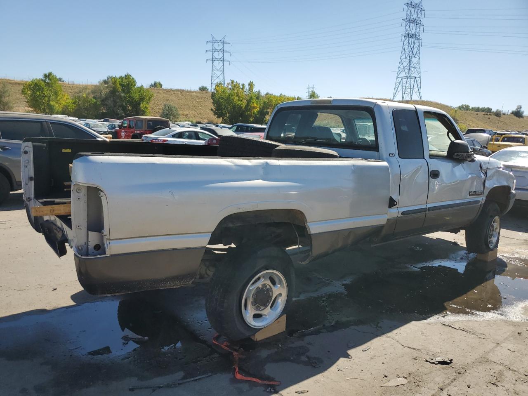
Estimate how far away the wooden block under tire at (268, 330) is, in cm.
364.1
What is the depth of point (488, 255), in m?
6.438
